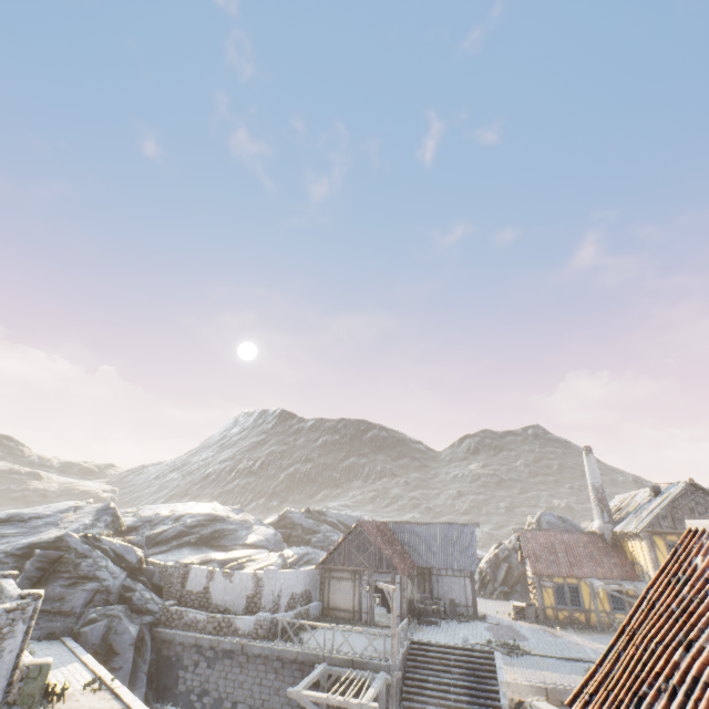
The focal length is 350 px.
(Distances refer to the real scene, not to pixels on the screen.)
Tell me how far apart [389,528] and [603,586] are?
14709 mm

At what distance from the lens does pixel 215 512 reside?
36.2 m

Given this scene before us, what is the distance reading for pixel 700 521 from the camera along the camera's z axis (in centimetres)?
698

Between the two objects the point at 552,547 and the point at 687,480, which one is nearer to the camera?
the point at 687,480

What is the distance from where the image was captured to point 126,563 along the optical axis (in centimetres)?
2230

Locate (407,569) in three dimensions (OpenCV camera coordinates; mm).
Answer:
(3460, 14170, 23312)

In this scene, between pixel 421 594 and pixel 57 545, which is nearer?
pixel 57 545

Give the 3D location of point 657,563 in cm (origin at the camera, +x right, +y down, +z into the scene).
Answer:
(1830, 1261, 2141)

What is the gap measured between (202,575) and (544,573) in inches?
907

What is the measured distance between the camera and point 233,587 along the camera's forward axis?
68.9ft

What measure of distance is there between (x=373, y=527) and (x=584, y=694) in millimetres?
20693

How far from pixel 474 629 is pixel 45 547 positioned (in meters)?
26.4

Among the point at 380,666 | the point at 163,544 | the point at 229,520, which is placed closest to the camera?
the point at 380,666

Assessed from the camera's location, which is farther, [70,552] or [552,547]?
[552,547]

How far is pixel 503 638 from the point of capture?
20.6 meters

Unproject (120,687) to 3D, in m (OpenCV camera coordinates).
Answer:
(-8.49, 12.06, 12.84)

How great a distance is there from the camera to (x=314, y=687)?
55.1 ft

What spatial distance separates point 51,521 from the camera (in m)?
25.8

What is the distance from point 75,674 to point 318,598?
542 inches

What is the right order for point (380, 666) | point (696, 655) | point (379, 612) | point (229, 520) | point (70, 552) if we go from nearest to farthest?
1. point (696, 655)
2. point (380, 666)
3. point (70, 552)
4. point (379, 612)
5. point (229, 520)

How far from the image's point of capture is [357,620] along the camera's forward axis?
74.1ft

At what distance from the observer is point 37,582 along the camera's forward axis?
782 inches

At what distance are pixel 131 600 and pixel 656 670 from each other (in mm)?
24864
